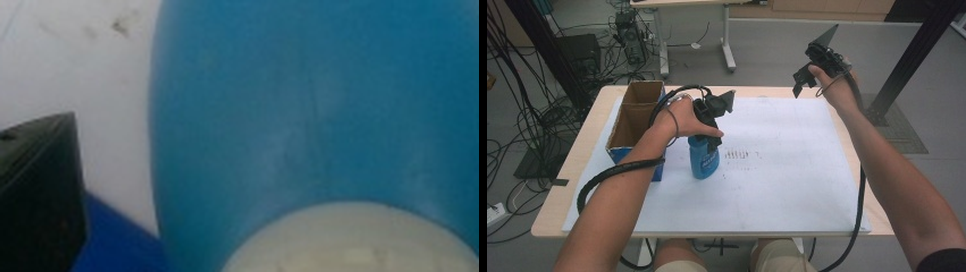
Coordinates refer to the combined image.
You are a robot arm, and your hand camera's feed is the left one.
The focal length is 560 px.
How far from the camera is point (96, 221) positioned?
0.254 meters

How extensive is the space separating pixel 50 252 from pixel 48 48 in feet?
0.550

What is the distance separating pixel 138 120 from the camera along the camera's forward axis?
0.818 ft

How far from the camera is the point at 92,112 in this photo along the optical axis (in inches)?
9.87

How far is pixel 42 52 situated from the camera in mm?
244

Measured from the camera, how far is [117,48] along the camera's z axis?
239 millimetres

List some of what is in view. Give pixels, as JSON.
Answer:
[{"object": "blue bottle", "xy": [351, 89]}]

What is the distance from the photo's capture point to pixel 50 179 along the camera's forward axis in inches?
3.66

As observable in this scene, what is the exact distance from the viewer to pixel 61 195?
0.097 metres

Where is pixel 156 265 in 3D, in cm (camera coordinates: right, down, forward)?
(-3.6, 5.7, 25.4)

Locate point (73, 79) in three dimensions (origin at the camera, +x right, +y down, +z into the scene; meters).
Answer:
(-0.071, -0.025, 0.246)

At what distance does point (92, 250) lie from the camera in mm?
239
